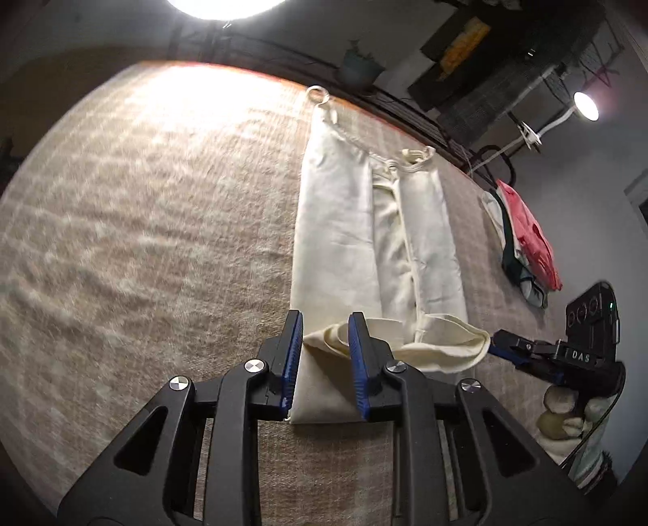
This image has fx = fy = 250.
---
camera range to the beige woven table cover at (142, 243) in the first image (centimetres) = 16.3
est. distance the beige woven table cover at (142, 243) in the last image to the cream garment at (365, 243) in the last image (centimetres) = 20.6
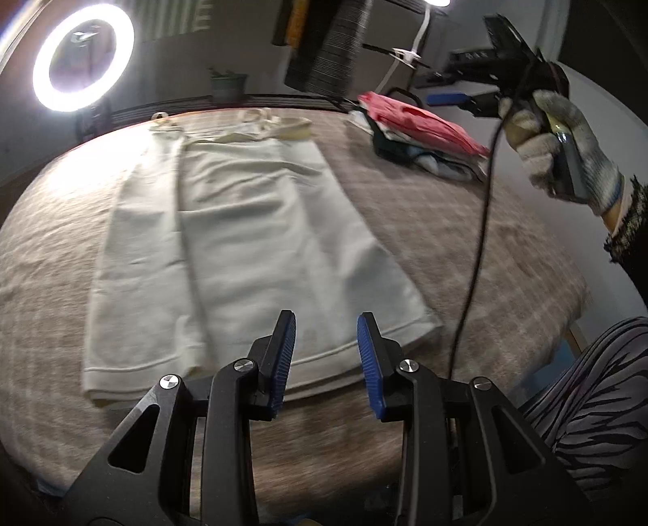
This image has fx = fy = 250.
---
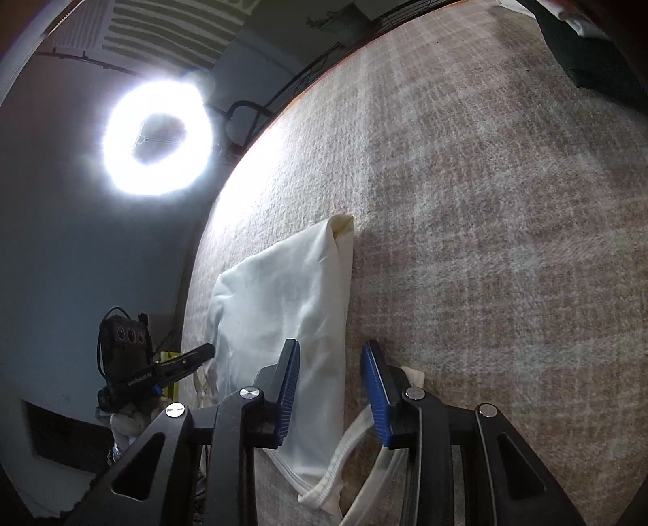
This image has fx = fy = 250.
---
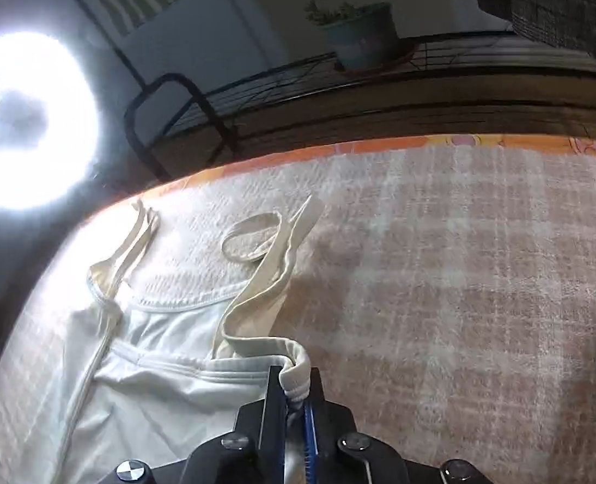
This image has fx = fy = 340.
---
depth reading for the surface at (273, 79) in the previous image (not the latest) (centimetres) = 107.3
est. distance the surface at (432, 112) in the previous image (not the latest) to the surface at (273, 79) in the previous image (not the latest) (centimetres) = 147.6
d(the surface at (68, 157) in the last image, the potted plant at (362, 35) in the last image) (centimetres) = 54.8
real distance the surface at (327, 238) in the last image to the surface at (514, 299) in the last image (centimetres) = 11.2
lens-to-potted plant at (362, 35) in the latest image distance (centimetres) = 53.9
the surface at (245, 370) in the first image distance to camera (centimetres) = 7.7
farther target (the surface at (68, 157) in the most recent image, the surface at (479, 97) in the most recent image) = surface at (479, 97) in the most recent image
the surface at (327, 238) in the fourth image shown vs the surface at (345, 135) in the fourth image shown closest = surface at (327, 238) in the fourth image shown
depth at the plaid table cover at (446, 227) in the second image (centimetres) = 30.8
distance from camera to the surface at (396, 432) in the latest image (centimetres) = 11.2
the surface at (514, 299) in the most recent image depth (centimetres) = 12.7
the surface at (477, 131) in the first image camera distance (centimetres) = 61.6
